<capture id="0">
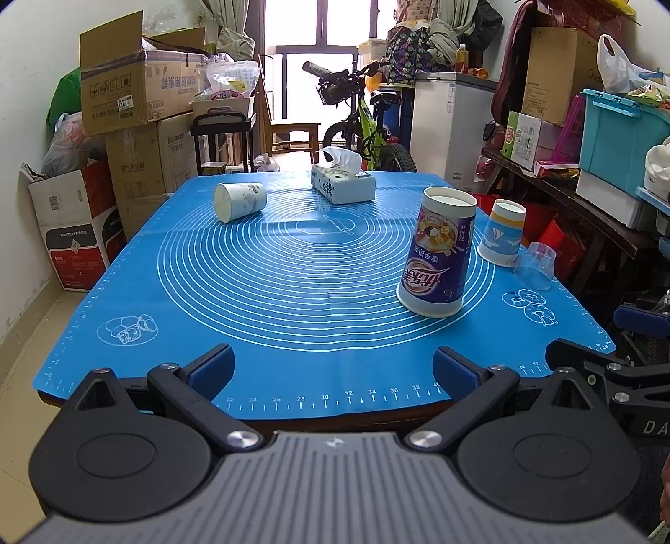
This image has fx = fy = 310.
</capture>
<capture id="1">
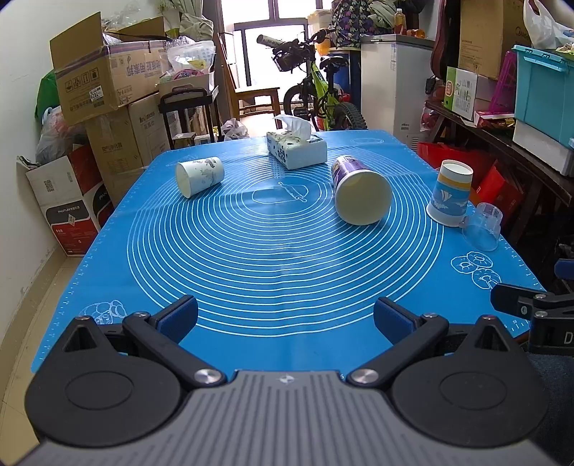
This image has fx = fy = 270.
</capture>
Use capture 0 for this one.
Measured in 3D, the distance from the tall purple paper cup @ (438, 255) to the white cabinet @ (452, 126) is 54.9 inches.
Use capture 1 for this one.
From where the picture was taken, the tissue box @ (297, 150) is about 19.8 inches away.
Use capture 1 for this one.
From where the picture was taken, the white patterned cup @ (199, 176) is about 17.6 inches away.
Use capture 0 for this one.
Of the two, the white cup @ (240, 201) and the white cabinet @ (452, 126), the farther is the white cabinet.
